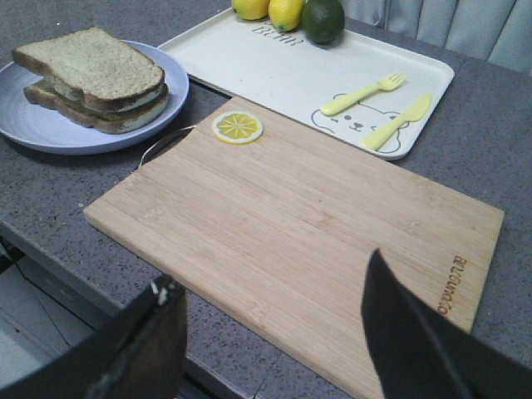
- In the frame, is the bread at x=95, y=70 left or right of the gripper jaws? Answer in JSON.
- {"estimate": "left"}
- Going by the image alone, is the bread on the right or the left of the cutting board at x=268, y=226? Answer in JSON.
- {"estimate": "left"}
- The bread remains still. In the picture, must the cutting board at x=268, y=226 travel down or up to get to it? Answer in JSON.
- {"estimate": "up"}
